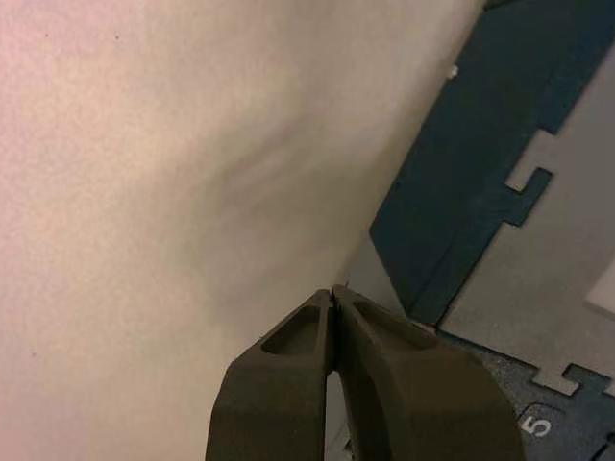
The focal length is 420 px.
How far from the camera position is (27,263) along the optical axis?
8.35 inches

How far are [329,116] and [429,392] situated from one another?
143 mm

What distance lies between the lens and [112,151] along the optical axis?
7.62 inches

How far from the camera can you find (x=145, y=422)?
24.8 cm

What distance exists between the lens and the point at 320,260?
214mm

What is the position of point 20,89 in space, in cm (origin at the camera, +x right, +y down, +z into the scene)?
(-12.8, -6.3, 18.3)

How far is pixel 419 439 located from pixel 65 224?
0.651ft

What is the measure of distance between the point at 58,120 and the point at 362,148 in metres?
0.141

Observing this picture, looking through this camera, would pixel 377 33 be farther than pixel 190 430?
No

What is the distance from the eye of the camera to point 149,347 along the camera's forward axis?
230 mm

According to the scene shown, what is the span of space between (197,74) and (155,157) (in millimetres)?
43

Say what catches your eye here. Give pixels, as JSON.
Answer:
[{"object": "teal wall", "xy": [494, 126]}]

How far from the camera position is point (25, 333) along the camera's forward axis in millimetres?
226

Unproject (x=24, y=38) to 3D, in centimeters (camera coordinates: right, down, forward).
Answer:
(-12.2, -8.3, 17.6)

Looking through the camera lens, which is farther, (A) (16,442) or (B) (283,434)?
(A) (16,442)

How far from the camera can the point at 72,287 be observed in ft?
0.713

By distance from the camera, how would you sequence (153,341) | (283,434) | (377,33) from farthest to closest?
(153,341) > (377,33) > (283,434)

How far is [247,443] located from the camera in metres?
0.068
